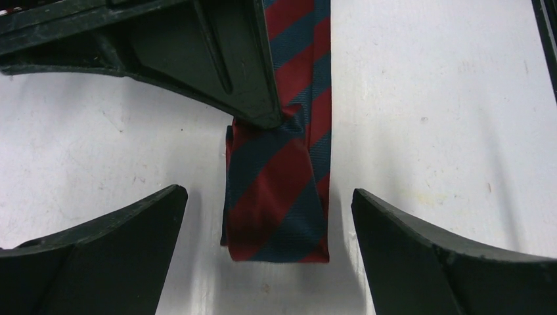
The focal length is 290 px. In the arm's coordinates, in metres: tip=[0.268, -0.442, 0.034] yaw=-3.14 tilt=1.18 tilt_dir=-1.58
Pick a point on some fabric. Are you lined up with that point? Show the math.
Fabric: pixel (277, 157)
Where the gripper would land if lowered vertically: (267, 193)
Gap right in the picture ~ 0.005 m
Gap up in the picture ~ 0.017 m
Picture right, in the arm's axes = (cos(yaw), sin(yaw)) = (cos(-3.14), sin(-3.14)) = (-1.000, -0.002)
Picture up, in the arm's axes = (-sin(yaw), cos(yaw)) = (0.002, -1.000)
Move = gap right * picture right + gap up * picture up = 0.005 * (-1.000, -0.002) + 0.017 * (0.002, -1.000) = (-0.005, -0.017) m
Goal = tip + move = (0.268, -0.442) + (-0.005, -0.017) = (0.263, -0.459) m
Length of the move = sqrt((-0.005)**2 + (-0.017)**2) = 0.018 m
Lined up (within 0.02 m)? 0.018 < 0.02, so yes
